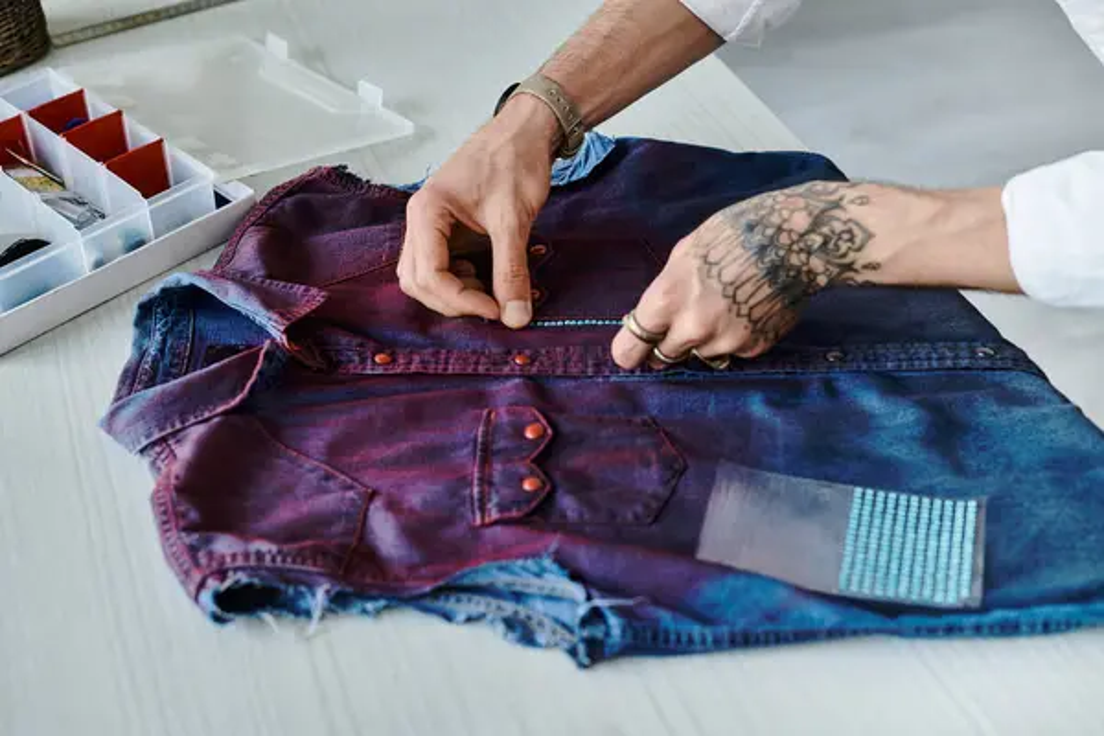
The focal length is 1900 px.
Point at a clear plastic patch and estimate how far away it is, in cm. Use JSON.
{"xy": [845, 538], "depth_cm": 110.3}
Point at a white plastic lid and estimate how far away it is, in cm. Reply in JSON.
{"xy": [241, 103], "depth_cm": 148.7}
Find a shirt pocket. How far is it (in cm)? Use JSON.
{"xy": [571, 470], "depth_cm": 111.5}
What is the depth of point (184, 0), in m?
1.590
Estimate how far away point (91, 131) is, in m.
1.331
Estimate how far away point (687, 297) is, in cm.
112.6
